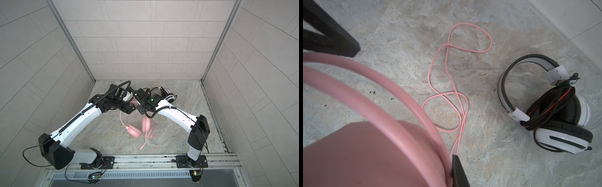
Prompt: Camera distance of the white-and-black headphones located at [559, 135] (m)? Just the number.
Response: 0.235

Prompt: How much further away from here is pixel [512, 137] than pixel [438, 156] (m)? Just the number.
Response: 0.223

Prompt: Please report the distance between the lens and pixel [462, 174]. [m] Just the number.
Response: 0.070

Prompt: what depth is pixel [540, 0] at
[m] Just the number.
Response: 0.384

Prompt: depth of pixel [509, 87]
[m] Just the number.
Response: 0.329

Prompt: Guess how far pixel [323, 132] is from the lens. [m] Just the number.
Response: 0.237

